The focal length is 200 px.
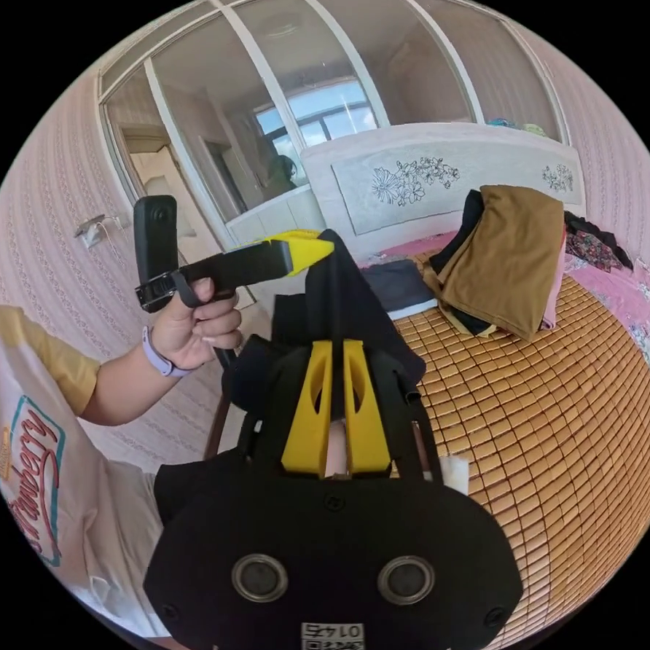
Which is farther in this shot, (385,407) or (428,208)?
(428,208)

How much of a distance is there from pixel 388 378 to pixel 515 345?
14.39 inches

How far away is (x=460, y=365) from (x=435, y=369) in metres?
0.04

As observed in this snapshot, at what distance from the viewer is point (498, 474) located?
0.497ft

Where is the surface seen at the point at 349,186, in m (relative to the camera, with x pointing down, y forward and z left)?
(-0.554, 0.708, -0.090)

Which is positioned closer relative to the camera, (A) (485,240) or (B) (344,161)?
(A) (485,240)

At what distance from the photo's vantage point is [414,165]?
624 millimetres

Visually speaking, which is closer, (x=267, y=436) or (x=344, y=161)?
(x=267, y=436)

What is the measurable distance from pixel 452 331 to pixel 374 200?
0.64m

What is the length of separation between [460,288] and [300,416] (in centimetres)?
38.5

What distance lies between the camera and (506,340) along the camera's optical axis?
28.3 centimetres

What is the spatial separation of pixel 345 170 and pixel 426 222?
1.321 feet

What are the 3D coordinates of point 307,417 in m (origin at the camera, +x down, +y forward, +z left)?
(0.034, 0.070, 0.007)

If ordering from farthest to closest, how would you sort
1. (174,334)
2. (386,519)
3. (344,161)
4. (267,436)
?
(344,161), (174,334), (267,436), (386,519)

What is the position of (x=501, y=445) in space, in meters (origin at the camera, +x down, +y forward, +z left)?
(0.156, 0.175, -0.234)

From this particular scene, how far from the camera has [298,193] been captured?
811 mm

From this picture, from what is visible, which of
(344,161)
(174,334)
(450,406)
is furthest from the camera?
(344,161)

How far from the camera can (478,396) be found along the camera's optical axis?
0.24 m

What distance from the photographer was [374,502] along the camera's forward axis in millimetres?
39

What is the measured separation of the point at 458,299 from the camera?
0.33 metres

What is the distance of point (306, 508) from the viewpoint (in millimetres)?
39

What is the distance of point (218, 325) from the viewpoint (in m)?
0.17

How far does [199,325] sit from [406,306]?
0.39 metres
